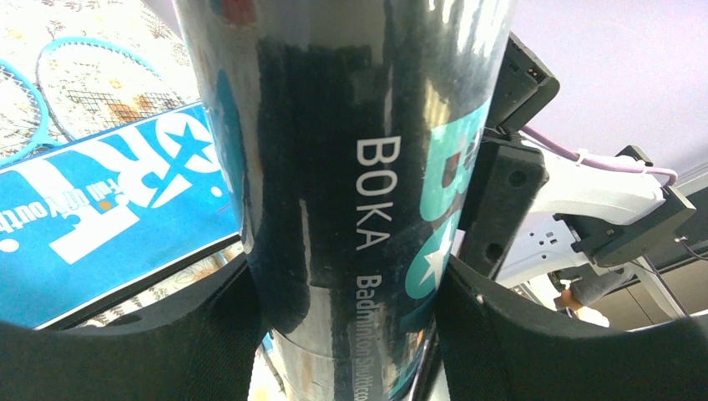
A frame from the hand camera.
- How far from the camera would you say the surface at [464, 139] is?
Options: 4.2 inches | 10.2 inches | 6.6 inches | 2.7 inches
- 2.7 inches
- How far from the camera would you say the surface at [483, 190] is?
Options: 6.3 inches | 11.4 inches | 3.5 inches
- 6.3 inches
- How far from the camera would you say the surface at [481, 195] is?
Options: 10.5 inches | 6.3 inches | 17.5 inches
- 6.3 inches
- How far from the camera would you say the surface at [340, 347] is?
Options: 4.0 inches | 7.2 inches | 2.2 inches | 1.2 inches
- 4.0 inches
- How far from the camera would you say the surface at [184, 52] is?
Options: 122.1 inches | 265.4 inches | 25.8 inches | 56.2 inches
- 25.8 inches
